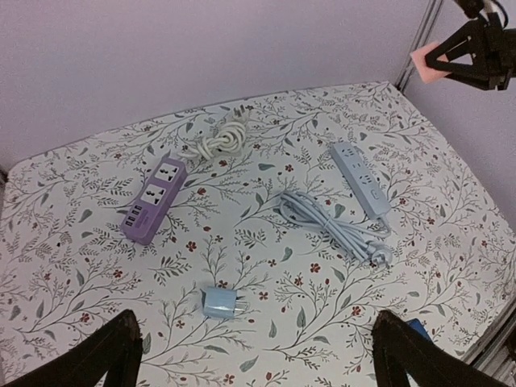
If tape were laid horizontally from the left edge of the picture, which would it reach using less tape, the purple power strip or the pink plug block @ (429,74)?
Answer: the purple power strip
Which edge of the image, right or left, should be trimmed inward to remove the purple power strip while keeping the pink plug block @ (429,74)?
Answer: left
If the photo is rotated 90 degrees clockwise, which ends up farther left: the purple power strip or the pink plug block @ (429,74)?
Answer: the purple power strip
